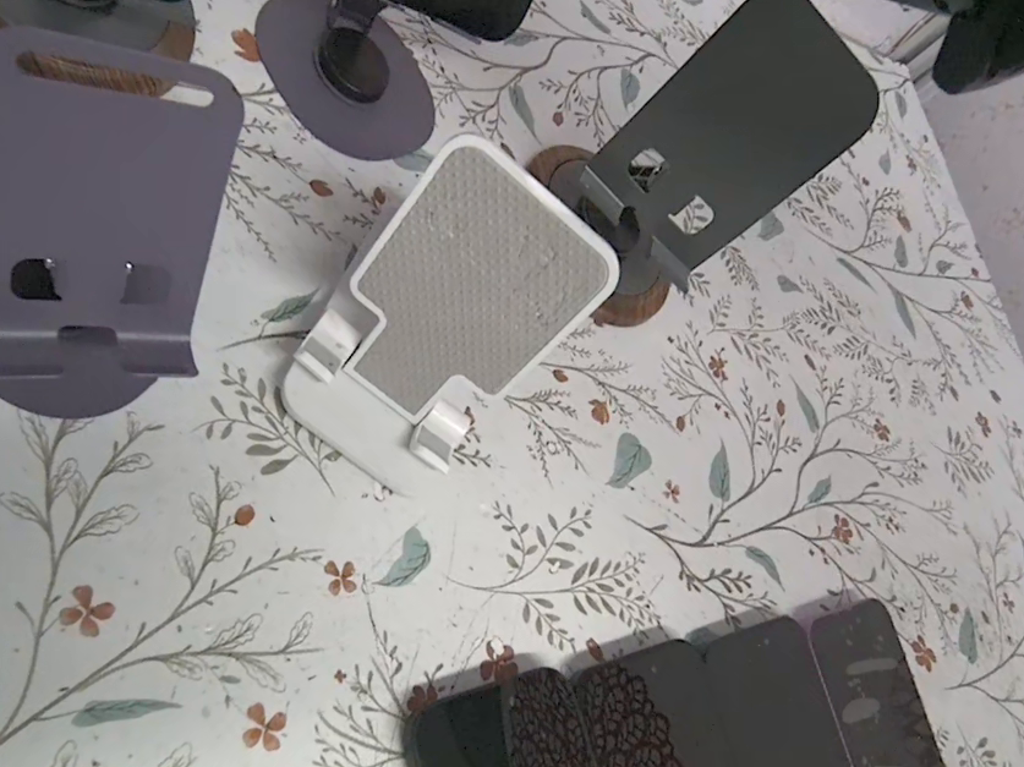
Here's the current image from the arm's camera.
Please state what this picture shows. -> The picture shows several device stands on a surface covered with a floral pattern.
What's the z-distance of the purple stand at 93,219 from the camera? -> 0.205 metres.
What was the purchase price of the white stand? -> The photo cannot show this.
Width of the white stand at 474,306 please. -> 0.065 metres.
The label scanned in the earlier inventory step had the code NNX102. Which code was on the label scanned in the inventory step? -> NNX102
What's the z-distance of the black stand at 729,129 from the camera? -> 0.328 metres.
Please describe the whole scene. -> A white stand with a textured grey pad sits among purple and dark stands on a pale surface printed with leaves, branches and reddish flowers. Dark, rounded-corner items lie along the bottom edge of the view.
